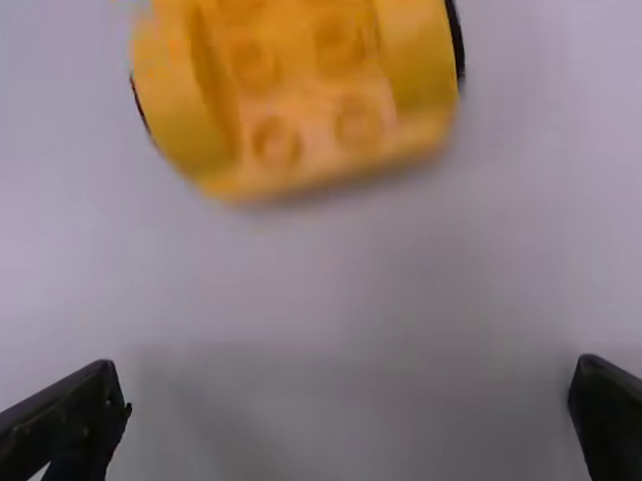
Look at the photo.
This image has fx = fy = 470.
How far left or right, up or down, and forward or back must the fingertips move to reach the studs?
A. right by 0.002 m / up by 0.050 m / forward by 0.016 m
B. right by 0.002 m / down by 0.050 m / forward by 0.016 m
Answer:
A
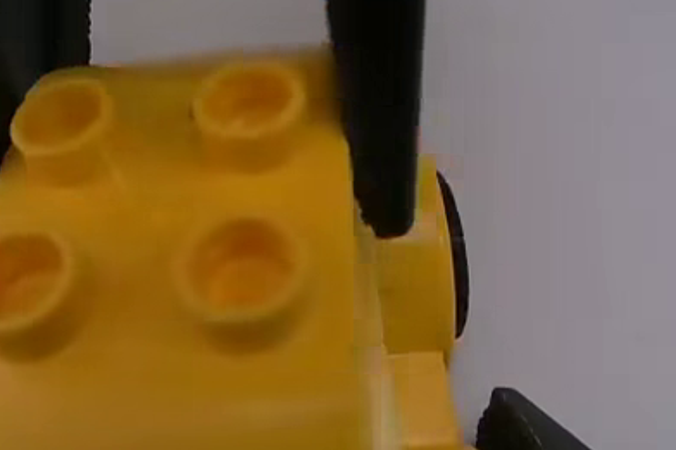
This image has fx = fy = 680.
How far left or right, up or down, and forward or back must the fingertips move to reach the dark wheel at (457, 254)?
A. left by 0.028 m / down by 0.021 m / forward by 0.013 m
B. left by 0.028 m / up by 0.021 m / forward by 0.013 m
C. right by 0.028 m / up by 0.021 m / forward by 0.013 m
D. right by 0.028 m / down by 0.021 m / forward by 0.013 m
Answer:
C
